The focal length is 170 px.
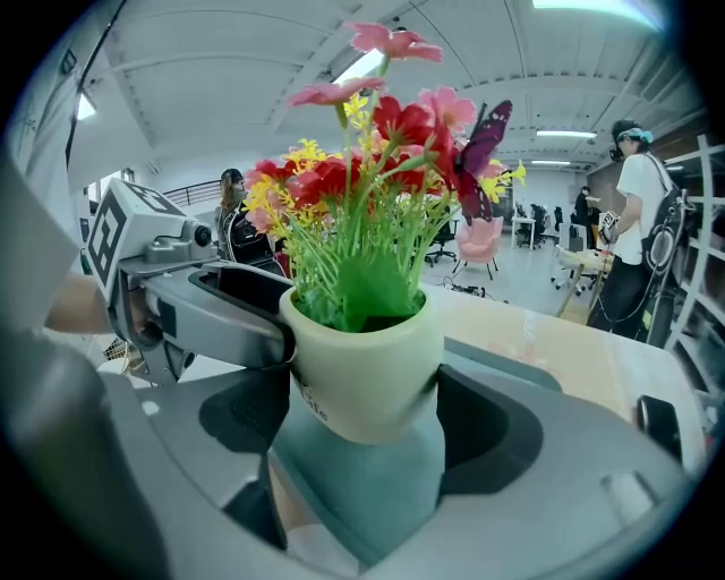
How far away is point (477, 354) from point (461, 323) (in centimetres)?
7.9

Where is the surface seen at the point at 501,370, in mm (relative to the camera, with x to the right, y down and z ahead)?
(169, 105, 166)

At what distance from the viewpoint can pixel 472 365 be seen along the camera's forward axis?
0.18 metres

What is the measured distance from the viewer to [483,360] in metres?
0.18

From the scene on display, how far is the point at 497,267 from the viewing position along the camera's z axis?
248.1 cm

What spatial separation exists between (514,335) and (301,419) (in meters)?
0.31

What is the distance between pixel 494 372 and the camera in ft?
0.55

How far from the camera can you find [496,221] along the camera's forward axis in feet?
7.23

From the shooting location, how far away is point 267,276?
0.16 metres

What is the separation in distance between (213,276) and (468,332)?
13.18 inches

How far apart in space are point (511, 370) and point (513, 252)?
177.75 inches

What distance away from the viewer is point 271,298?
16.3 centimetres

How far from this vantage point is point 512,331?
219 millimetres

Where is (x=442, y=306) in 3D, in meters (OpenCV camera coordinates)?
(0.158, 0.042, 0.326)

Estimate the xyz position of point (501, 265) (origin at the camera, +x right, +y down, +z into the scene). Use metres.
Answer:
(2.424, -0.350, 2.553)

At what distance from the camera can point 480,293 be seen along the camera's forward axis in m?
1.73
